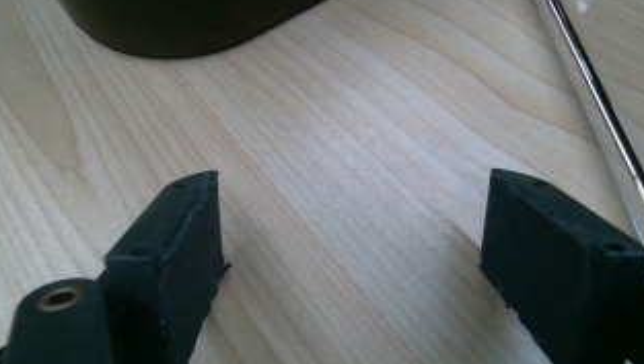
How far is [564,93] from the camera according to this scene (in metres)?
0.132

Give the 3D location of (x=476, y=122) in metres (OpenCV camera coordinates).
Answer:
(0.043, -0.017, 0.126)

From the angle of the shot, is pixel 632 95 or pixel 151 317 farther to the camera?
pixel 632 95

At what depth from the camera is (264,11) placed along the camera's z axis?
5.31 inches

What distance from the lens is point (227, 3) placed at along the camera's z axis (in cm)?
12.5

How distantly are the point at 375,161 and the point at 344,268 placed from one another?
0.031 metres

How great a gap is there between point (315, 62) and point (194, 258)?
8.3 centimetres

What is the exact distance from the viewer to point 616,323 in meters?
0.064

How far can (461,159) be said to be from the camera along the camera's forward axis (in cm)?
12.0

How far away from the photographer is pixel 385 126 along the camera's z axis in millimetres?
125

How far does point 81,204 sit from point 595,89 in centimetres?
14.2

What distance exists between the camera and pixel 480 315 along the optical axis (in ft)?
0.330

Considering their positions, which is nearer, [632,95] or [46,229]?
[46,229]

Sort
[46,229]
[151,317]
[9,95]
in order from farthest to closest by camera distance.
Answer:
[9,95]
[46,229]
[151,317]

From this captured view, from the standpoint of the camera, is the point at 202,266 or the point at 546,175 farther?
the point at 546,175

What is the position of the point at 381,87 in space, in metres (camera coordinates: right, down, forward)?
(0.018, -0.028, 0.132)

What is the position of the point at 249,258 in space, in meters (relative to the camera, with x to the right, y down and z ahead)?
(-0.017, 0.018, 0.106)

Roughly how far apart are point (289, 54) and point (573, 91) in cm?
8.6

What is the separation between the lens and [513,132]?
0.125 m

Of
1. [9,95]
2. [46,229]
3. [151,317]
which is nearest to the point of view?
[151,317]

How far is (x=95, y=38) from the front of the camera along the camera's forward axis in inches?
5.41

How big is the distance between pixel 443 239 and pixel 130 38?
4.12 inches

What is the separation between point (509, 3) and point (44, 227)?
6.17 inches
